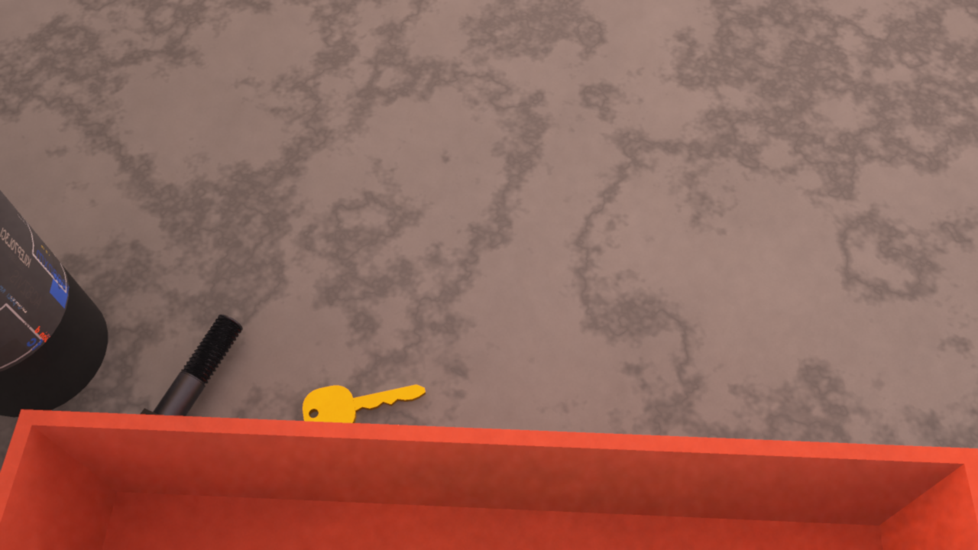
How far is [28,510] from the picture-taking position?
11.14 inches

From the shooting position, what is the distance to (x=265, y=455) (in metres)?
0.298

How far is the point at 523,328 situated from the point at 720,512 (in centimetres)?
10.9

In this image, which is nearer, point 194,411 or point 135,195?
point 194,411

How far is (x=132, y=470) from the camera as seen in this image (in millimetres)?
321

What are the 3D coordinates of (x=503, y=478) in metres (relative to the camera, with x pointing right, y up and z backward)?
(0.005, -0.070, -0.307)

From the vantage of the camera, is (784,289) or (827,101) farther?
(827,101)

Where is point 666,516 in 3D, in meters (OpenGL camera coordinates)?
(0.067, -0.091, -0.337)

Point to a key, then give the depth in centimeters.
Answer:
(348, 406), 36.1 centimeters

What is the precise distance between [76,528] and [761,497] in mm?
240

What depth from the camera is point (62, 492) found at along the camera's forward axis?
0.996 feet

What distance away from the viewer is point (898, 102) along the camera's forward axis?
1.447 ft

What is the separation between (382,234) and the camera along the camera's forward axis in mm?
407

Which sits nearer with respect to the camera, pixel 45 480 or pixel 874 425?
pixel 45 480

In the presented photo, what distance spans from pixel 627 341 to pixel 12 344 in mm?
237

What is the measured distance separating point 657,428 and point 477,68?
0.681ft

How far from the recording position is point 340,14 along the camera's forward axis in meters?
0.478

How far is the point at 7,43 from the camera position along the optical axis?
47.1 centimetres
